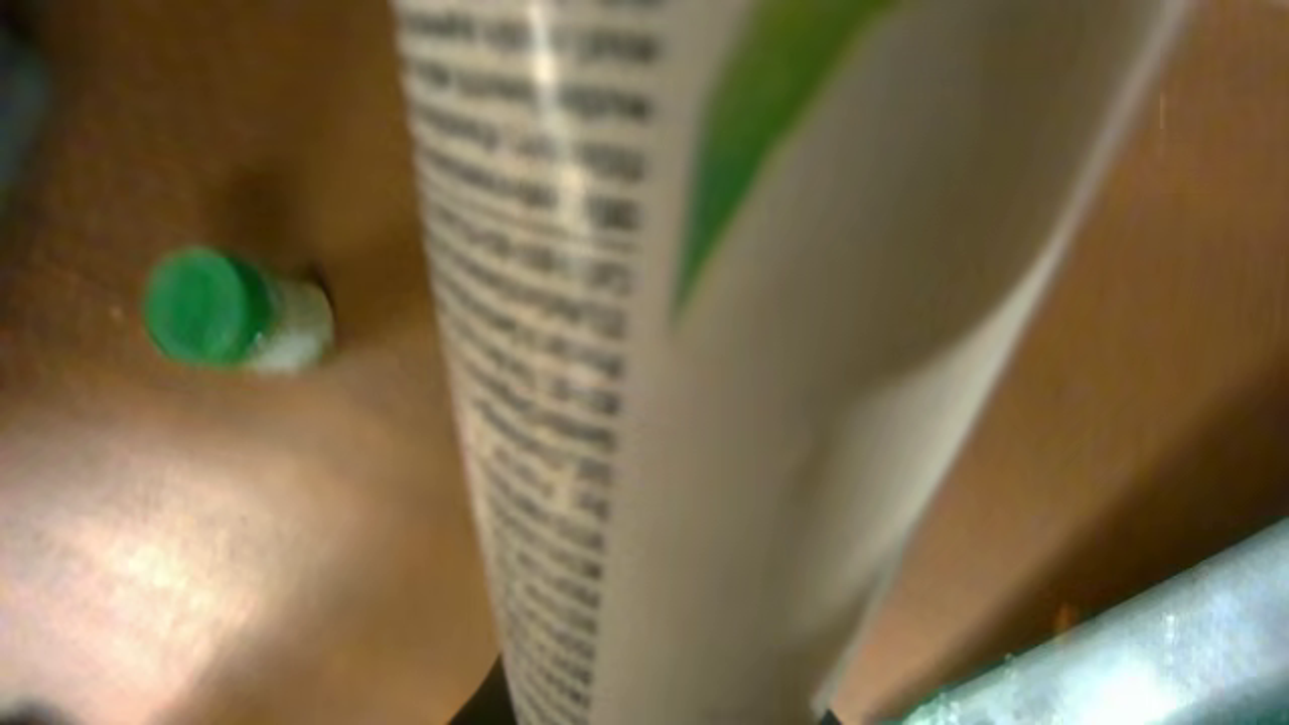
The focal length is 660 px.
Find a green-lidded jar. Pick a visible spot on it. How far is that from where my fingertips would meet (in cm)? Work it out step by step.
Where the fingertips would meet: pixel (637, 600), depth ~ 9.5 cm
Green-lidded jar: pixel (238, 319), depth ~ 36.8 cm
Forward = object depth - fingertip depth = 36.8 - 9.5 = 27.3 cm
Right of the fingertips ~ -22.6 cm
Down from the fingertips ~ -5.8 cm
Total distance = sqrt(forward**2 + right**2 + down**2) = sqrt(27.3**2 + (-22.6)**2 + (-5.8)**2) = 35.9 cm
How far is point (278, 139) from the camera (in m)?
0.475
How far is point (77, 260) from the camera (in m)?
0.491
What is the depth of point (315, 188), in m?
0.465
